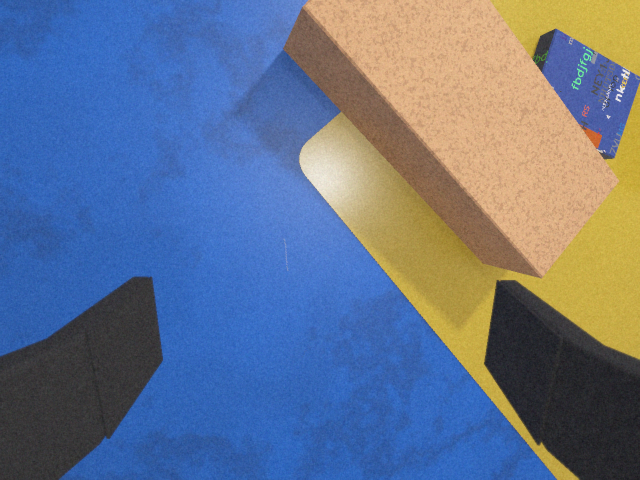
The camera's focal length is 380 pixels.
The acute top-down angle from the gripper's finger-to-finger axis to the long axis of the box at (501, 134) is 42°.
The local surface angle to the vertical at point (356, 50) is 90°.
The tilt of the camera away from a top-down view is 16°.
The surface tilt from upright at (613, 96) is 90°.
